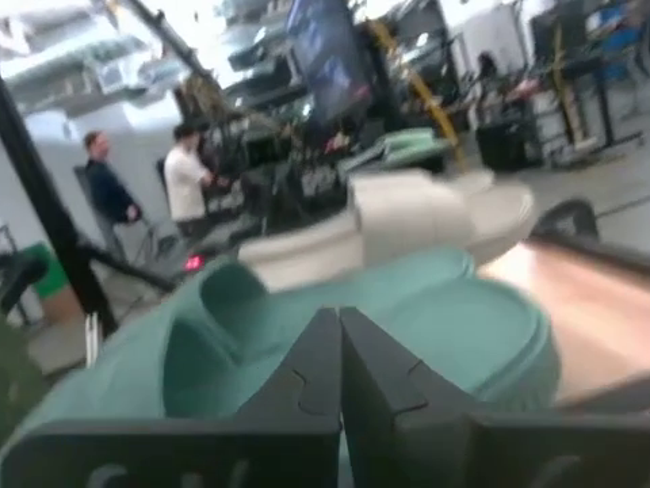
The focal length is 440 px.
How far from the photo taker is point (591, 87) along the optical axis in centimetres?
415.9

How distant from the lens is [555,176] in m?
4.132

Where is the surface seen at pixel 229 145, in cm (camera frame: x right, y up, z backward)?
(-13.1, 13.3, -59.1)

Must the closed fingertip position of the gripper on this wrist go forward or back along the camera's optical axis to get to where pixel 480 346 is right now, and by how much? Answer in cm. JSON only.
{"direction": "forward", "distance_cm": 4.7}

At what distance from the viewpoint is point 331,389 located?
6.6 centimetres

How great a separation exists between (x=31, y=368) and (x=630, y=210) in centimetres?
337.9

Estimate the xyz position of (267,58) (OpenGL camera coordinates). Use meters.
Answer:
(-0.617, 1.957, -4.618)

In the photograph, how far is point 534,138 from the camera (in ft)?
15.086

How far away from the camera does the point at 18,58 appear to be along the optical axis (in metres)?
3.988

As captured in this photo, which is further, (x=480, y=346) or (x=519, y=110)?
(x=519, y=110)

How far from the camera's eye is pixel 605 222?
9.314 ft

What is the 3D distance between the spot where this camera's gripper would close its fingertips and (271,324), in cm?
15.0

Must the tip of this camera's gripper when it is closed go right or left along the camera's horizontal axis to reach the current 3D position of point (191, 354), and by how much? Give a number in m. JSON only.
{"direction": "left", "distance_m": 0.067}

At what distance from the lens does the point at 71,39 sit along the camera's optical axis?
4102 millimetres

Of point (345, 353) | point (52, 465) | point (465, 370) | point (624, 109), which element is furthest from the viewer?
point (624, 109)

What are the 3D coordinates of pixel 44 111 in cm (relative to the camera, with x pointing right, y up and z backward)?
(-292.6, 137.6, -436.3)

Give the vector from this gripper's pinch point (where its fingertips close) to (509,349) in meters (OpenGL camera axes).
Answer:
(0.058, -0.016, -0.041)

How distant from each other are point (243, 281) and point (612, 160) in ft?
14.937

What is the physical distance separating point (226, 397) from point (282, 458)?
0.168m

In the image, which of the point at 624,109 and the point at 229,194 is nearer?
the point at 229,194

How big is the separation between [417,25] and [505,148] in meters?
1.723

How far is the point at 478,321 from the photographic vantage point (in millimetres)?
168

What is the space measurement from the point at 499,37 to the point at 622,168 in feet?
6.518

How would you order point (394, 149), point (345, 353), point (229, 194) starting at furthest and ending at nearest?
1. point (394, 149)
2. point (229, 194)
3. point (345, 353)

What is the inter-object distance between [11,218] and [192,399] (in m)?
6.142

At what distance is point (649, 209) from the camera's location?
2.826 meters
